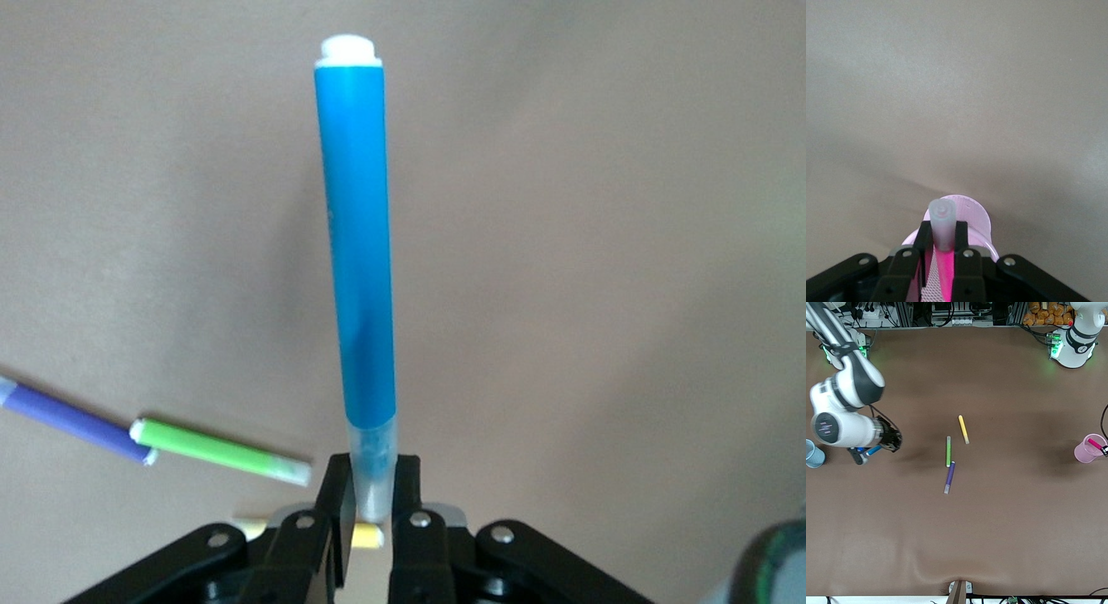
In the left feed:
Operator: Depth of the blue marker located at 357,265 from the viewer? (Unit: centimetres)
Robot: around 10.6cm
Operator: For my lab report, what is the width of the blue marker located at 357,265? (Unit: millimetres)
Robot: around 13mm
